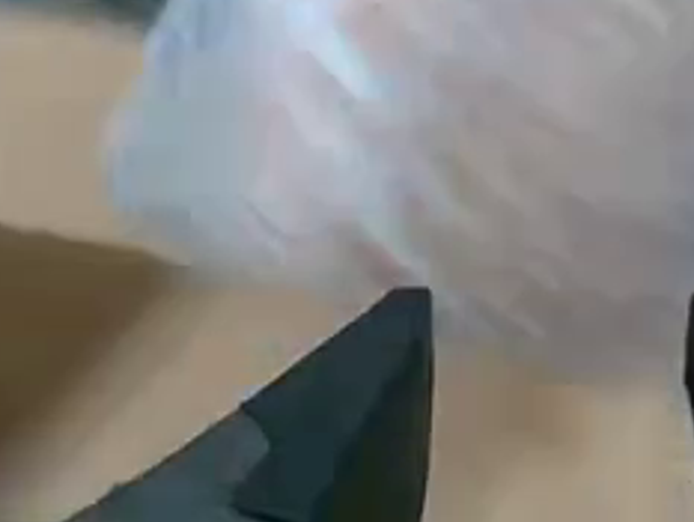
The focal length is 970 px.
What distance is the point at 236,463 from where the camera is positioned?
69 mm

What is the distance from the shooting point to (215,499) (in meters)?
0.06

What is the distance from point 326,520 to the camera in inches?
2.52

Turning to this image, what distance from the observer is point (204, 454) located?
0.232 ft

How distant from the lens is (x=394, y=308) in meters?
0.10

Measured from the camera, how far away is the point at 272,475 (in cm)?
6.7
